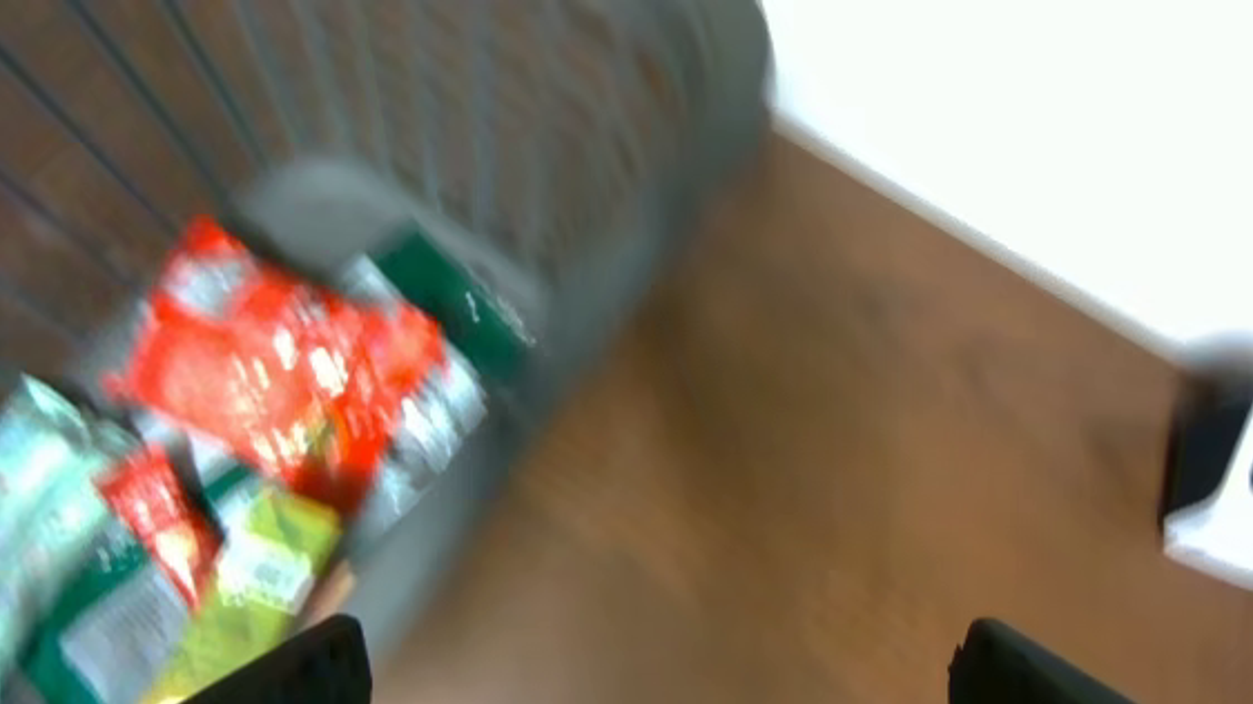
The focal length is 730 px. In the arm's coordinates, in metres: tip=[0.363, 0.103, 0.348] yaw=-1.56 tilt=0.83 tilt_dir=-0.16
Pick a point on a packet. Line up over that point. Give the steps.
Packet: at (23, 515)
Where the gripper would land: (544, 666)
Error right in the image ≈ -0.259 m
Error up in the image ≈ 0.067 m
Image right, in the arm's axes = (cos(yaw), sin(yaw)) = (cos(-1.56), sin(-1.56)) = (0.011, -1.000)
Image up, in the arm's axes = (-sin(yaw), cos(yaw)) = (1.000, 0.011)
Move = error right × image right + error up × image up = -0.259 × (0.011, -1.000) + 0.067 × (1.000, 0.011) = (0.064, 0.260) m
Goal = tip + move = (0.363, 0.103) + (0.064, 0.260) = (0.427, 0.363) m
Distance to move = √(0.064² + 0.260²) = 0.268 m
Lined up before the move (within 0.02 m)? 0.268 ≥ 0.02, so no
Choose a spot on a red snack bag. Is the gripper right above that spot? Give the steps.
Red snack bag: at (143, 493)
Where the gripper would land: (544, 666)
Error right in the image ≈ -0.208 m
Error up in the image ≈ 0.079 m
Image right, in the arm's axes = (cos(yaw), sin(yaw)) = (cos(-1.56), sin(-1.56)) = (0.011, -1.000)
Image up, in the arm's axes = (-sin(yaw), cos(yaw)) = (1.000, 0.011)
Move = error right × image right + error up × image up = -0.208 × (0.011, -1.000) + 0.079 × (1.000, 0.011) = (0.077, 0.209) m
Goal = tip + move = (0.363, 0.103) + (0.077, 0.209) = (0.440, 0.312) m
Distance to move = √(0.077² + 0.209²) = 0.223 m
Lined up (within 0.02 m)? 0.223 ≥ 0.02, so no
